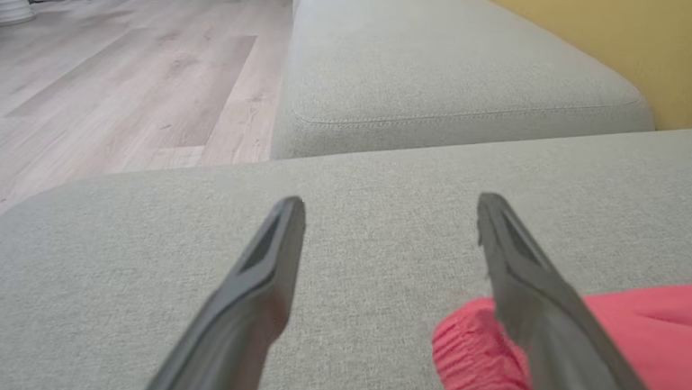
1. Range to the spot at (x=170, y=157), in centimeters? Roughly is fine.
121 centimeters
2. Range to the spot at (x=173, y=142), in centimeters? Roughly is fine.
129 centimeters
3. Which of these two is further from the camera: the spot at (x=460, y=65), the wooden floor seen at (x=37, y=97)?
the wooden floor seen at (x=37, y=97)
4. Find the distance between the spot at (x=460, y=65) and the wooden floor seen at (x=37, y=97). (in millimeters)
1647 millimeters
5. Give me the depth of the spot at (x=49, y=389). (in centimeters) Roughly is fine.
23 centimeters
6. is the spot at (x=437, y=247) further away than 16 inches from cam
no
